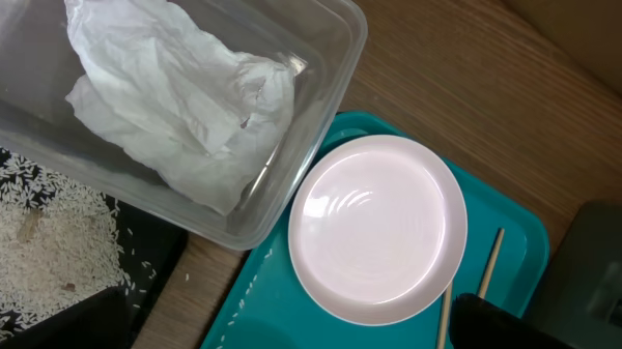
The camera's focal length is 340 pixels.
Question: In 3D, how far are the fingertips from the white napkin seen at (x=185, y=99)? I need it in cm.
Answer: The distance from the fingertips to the white napkin seen at (x=185, y=99) is 19.9 cm.

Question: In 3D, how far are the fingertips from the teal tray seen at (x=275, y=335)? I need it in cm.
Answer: The distance from the fingertips to the teal tray seen at (x=275, y=335) is 26.5 cm.

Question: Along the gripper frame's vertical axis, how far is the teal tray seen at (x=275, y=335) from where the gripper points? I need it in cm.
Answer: For the arm to point straight at the teal tray seen at (x=275, y=335), its up/down shift in the gripper's own frame is 20.7 cm down.

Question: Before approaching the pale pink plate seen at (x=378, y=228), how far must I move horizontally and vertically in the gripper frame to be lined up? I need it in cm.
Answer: The in-plane displacement from the gripper axis to the pale pink plate seen at (x=378, y=228) amounts to 9.0 cm right and 11.8 cm down.

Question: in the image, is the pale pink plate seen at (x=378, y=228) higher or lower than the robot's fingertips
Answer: The pale pink plate seen at (x=378, y=228) is higher in the image.

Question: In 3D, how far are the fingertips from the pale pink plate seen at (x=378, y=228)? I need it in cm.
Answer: The distance from the fingertips to the pale pink plate seen at (x=378, y=228) is 26.7 cm.

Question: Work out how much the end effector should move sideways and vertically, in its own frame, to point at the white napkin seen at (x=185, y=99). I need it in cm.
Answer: The alignment correction needed for the white napkin seen at (x=185, y=99) in gripper coordinates is 7.9 cm left and 2.1 cm up.

